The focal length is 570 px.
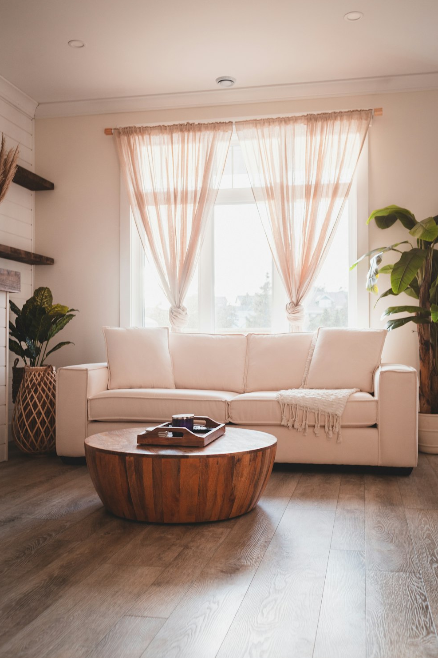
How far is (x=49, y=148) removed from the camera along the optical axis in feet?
16.3

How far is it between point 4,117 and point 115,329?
6.45 feet

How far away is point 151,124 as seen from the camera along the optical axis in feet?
15.8

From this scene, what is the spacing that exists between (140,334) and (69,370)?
2.08ft

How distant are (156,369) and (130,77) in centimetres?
225

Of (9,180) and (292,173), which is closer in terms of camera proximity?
(9,180)

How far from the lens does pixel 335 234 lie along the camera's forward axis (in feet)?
14.8

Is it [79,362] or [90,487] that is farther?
[79,362]

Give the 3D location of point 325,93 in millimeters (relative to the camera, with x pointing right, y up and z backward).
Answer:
(839, 1857, -4522)

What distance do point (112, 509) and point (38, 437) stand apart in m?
1.68

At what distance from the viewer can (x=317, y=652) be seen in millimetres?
1389

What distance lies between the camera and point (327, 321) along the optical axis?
4593mm

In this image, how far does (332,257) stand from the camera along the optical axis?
4.62 m

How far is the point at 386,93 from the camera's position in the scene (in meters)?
4.44

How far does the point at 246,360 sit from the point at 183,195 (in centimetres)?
150

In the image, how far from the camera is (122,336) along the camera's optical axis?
163 inches

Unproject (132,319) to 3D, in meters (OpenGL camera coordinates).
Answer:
(-0.73, 0.08, -4.83)

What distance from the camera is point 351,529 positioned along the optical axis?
2332 millimetres

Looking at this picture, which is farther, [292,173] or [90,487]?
[292,173]

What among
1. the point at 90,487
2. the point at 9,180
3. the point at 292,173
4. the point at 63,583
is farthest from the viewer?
the point at 292,173

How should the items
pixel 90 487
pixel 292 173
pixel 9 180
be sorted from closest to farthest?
pixel 90 487 < pixel 9 180 < pixel 292 173

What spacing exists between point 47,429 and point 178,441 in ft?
6.02

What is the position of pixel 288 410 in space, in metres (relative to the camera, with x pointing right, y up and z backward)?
(0.42, -0.49, -3.44)
